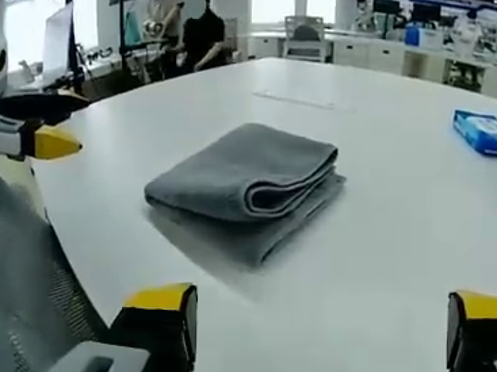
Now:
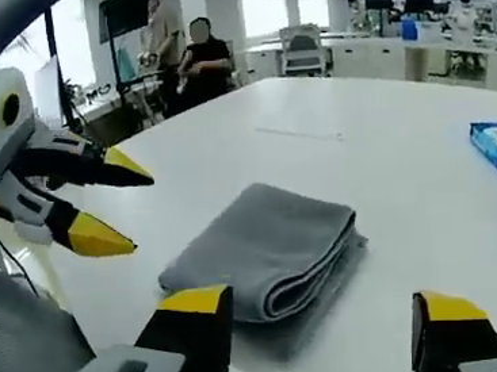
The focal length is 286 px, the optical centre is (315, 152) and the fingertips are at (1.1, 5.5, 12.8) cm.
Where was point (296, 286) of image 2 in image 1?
[276, 193]
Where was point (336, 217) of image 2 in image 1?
[319, 150]
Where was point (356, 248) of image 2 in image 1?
[335, 183]
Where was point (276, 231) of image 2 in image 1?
[262, 156]
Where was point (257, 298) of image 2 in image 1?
[239, 189]
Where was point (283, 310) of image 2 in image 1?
[261, 210]
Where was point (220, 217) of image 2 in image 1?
[210, 145]
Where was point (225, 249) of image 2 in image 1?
[212, 165]
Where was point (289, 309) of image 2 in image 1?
[266, 211]
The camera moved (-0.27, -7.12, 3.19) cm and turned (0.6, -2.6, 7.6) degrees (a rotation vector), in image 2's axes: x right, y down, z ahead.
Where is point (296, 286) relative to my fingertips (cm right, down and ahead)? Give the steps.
Same point in image 1: (276, 193)
Lens distortion: too large to triangulate
Estimated depth ≈ 23.1 cm
Right of the camera ≈ -1.6 cm
Down from the camera ≈ 11.7 cm
Offset = (right, down, depth) - fingertips = (-1.6, 11.7, 23.1) - (1.1, 5.5, 12.8) = (-2.7, 6.2, 10.3) cm
Would the fingertips close on that exact spot? no
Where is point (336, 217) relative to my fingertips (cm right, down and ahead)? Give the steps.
Same point in image 1: (319, 150)
Lens distortion: small
Corrected for the turn = (319, 150) rotated by (-0.6, 2.6, -7.6) degrees = (332, 152)
Parallax in y = 152 - 217 = -65 px
Pixels from centre = 152 - 152 = 0 px
Depth = (focal length × move down - pixels from centre × move ahead) / parallax = (286 × (-7.12) - 0 × 3.19) / (-65) = (-2036.32 - 0) / (-65) = -2036.32 / (-65) = 31.3 cm
Right of the camera = (x - centre x) × depth / focal length = (336 - 315) × 31.3 / 286 = 2.3 cm
Down from the camera = (y - centre y) × depth / focal length = (217 - 152) × 31.3 / 286 = 7.1 cm
Offset = (right, down, depth) - fingertips = (2.3, 7.1, 31.3) - (1.1, 5.5, 12.8) = (1.2, 1.6, 18.5) cm
Would the fingertips close on that exact spot? no
